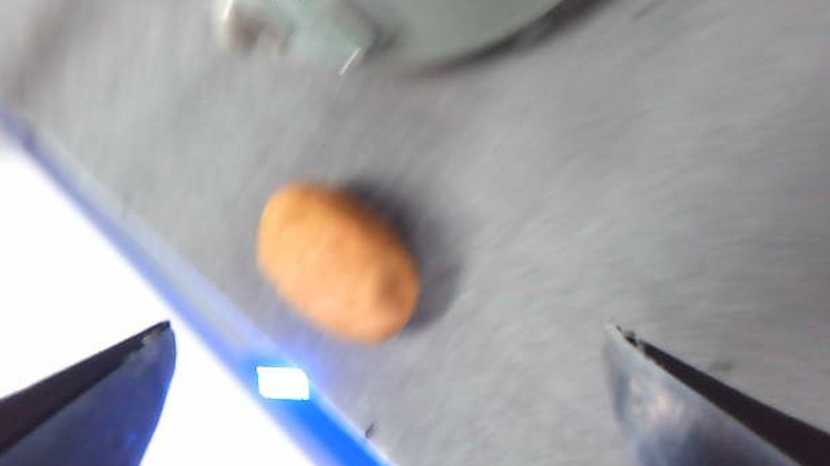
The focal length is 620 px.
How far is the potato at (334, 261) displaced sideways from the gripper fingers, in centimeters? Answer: 3.1 centimeters to the left
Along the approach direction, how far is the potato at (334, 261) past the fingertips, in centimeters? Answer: 14.3 centimeters
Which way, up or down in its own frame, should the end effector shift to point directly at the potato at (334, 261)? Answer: down
